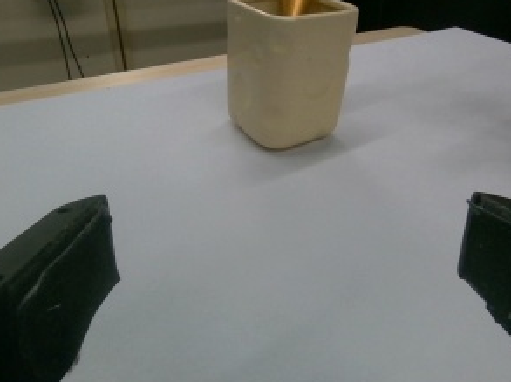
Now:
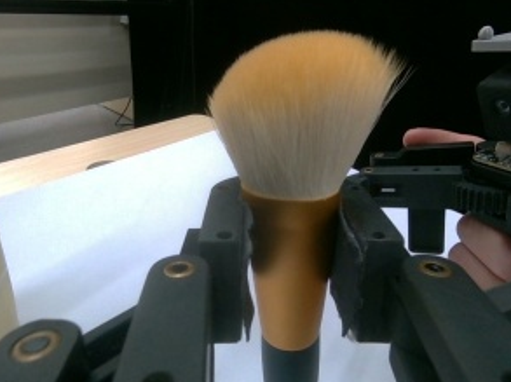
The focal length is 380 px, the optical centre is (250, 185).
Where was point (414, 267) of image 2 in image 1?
on the gripper
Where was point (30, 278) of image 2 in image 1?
hidden
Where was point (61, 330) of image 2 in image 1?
on the gripper
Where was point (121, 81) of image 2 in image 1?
hidden
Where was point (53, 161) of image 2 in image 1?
hidden
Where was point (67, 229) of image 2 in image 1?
hidden
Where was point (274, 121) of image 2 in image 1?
out of view
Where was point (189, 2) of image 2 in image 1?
out of view
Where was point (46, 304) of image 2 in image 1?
hidden
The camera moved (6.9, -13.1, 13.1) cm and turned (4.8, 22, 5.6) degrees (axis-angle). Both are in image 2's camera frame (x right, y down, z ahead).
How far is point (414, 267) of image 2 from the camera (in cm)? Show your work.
In image 1: it moves with the camera, so can't triangulate
Depth by eye ≈ 6.8 cm
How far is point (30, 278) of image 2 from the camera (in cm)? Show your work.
In image 1: hidden, so can't triangulate
Depth by eye ≈ 28.5 cm
